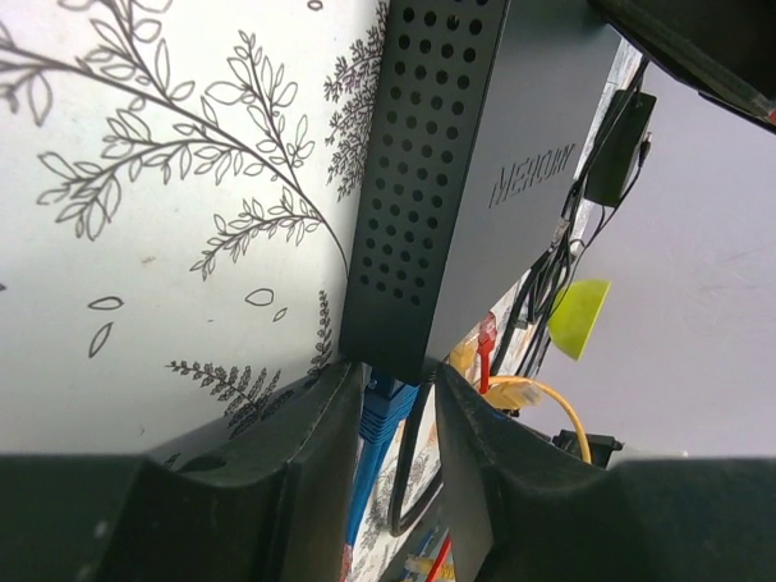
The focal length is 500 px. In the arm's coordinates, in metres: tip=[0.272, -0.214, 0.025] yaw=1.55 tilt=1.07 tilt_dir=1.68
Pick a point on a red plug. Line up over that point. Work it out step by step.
Red plug: at (487, 335)
Going straight down, the gripper lands at: (391, 371)
Gap right in the picture ≈ 0.112 m
Gap up in the picture ≈ -0.088 m (measured parallel to the ground, though from here the point appears above the landing spot)
Picture right, in the arm's axes = (cos(yaw), sin(yaw)) = (cos(1.55), sin(1.55)) = (0.021, 1.000)
Picture up, in the arm's axes = (-sin(yaw), cos(yaw)) = (-1.000, 0.021)
Move = gap right × picture right + gap up × picture up = 0.112 × (0.021, 1.000) + (-0.088) × (-1.000, 0.021) = (0.090, 0.110) m
Target = tip + move = (0.272, -0.214) + (0.090, 0.110) = (0.362, -0.104) m
Length of the move = √(0.090² + 0.110²) = 0.142 m
Lined up already (within 0.02 m)? 0.142 ≥ 0.02, so no
